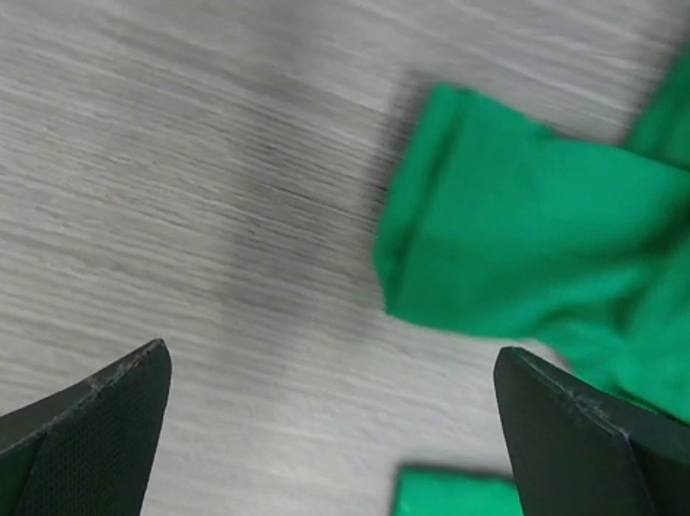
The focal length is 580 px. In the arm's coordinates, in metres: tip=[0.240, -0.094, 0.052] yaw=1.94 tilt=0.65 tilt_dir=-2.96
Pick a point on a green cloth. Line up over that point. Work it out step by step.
Green cloth: pixel (658, 256)
Where the gripper would land: (319, 313)
Offset right in the image ~ 0.105 m
Offset up in the image ~ 0.020 m
Image right, in the arm's axes = (cos(yaw), sin(yaw)) = (cos(1.94), sin(1.94)) = (-0.361, 0.933)
Image up, in the arm's axes = (-sin(yaw), cos(yaw)) = (-0.933, -0.361)
Move = offset right * image right + offset up * image up = 0.105 * (-0.361, 0.933) + 0.020 * (-0.933, -0.361) = (-0.057, 0.091) m
New position = tip + move = (0.240, -0.094) + (-0.057, 0.091) = (0.183, -0.003) m
Distance to move = sqrt((-0.057)**2 + 0.091**2) = 0.107 m
Already lined up (within 0.02 m)? 0.107 >= 0.02, so no
